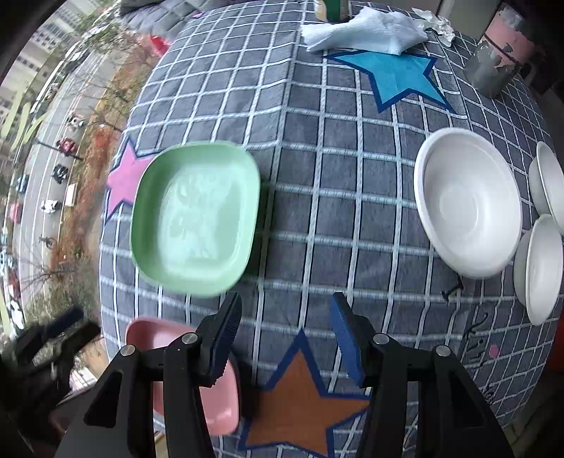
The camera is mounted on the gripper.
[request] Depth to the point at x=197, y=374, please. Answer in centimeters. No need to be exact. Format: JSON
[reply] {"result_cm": 6}
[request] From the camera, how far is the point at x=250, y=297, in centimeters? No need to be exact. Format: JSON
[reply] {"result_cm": 20}
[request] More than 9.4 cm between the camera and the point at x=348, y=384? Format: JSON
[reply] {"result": true}
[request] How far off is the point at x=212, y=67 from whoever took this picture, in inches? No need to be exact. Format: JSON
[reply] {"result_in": 9}
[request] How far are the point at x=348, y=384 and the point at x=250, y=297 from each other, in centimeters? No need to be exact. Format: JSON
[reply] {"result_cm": 14}
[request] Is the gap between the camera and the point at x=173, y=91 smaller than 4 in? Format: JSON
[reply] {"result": false}
